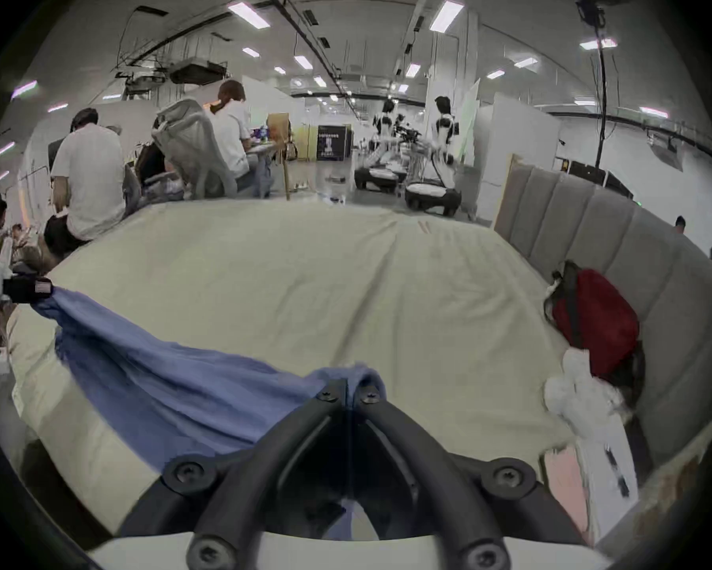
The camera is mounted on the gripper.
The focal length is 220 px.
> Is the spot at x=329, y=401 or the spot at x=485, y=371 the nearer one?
the spot at x=329, y=401
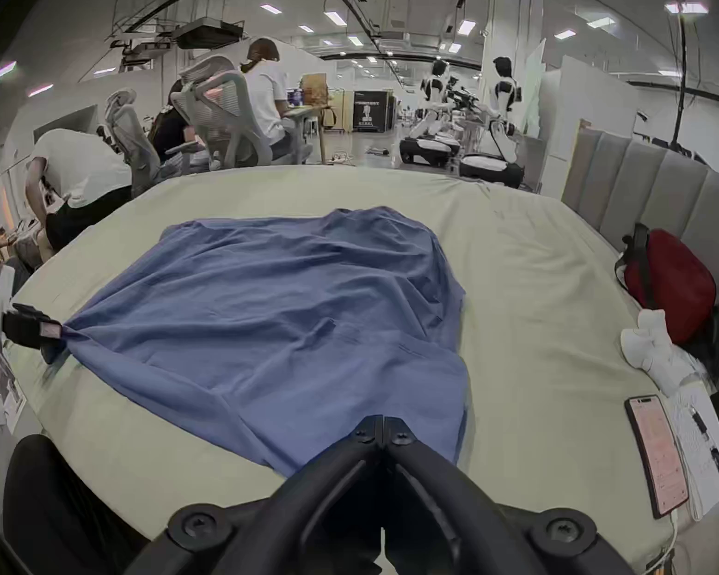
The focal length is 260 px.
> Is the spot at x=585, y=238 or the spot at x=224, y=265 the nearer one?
the spot at x=224, y=265
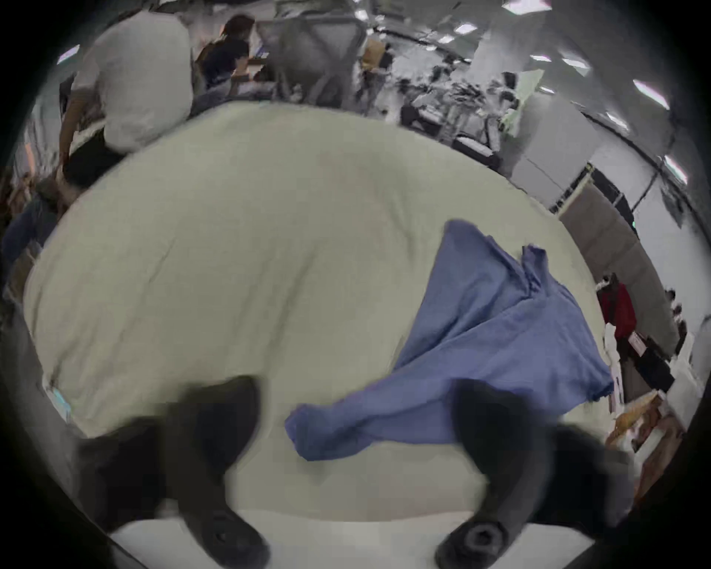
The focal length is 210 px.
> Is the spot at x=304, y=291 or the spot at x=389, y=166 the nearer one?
the spot at x=304, y=291
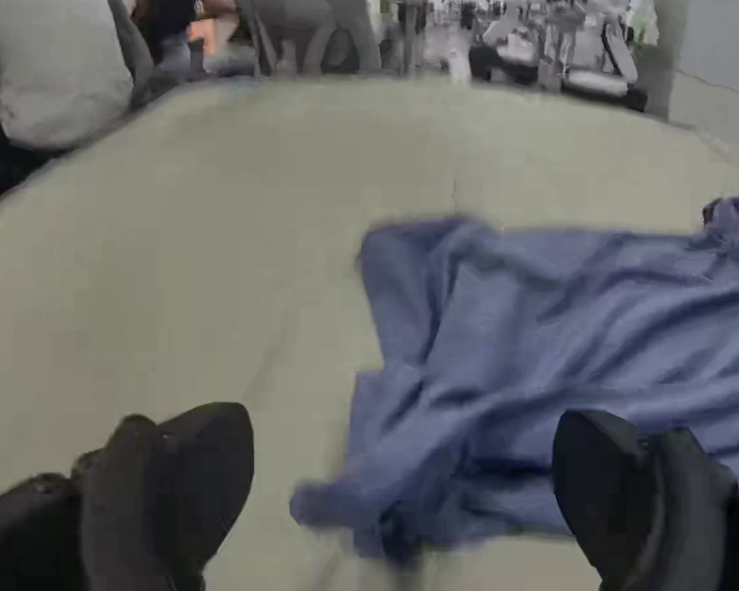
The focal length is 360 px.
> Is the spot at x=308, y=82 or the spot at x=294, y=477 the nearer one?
the spot at x=294, y=477
